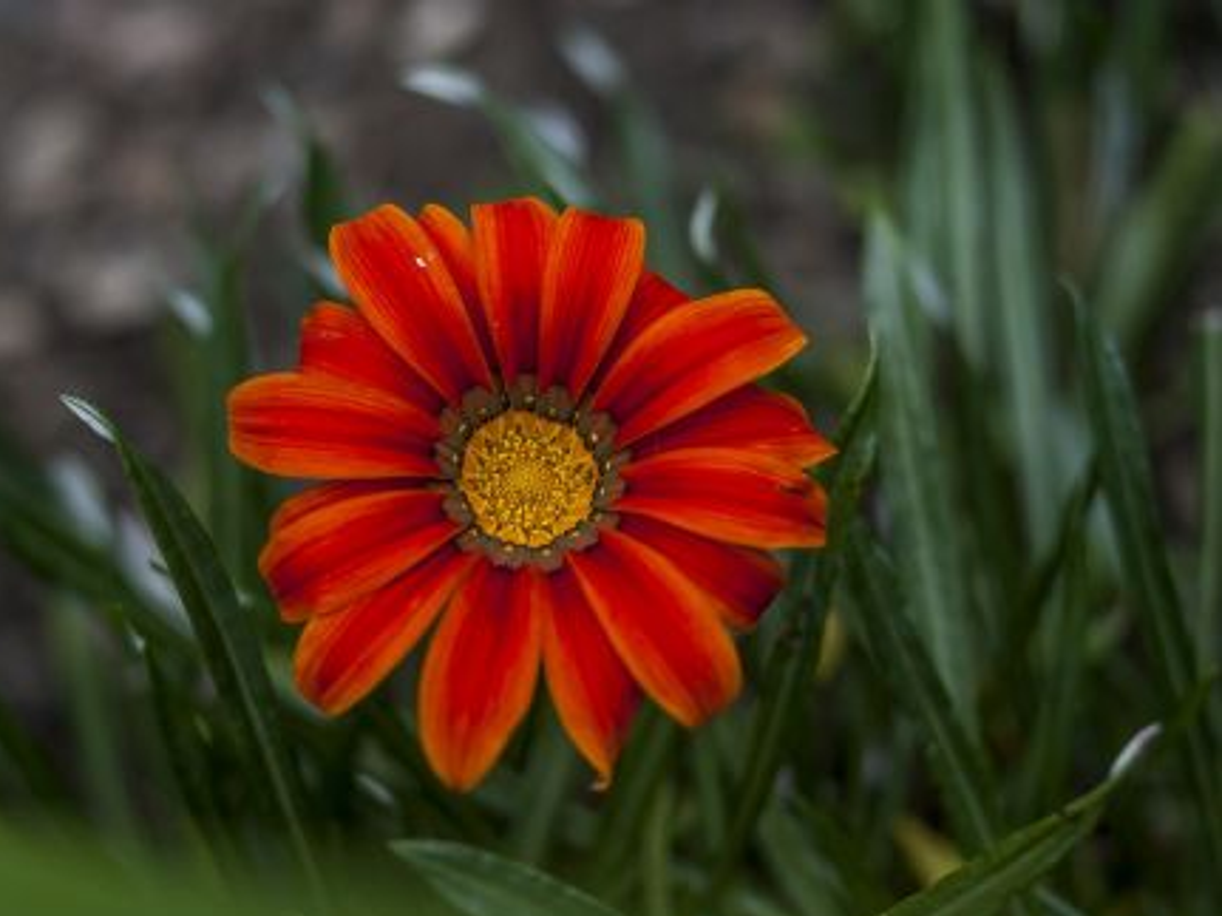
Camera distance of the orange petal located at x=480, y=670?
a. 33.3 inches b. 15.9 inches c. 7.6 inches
b
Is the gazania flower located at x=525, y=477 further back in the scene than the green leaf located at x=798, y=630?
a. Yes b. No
b
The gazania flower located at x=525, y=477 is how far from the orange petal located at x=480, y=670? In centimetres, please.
2.9 centimetres
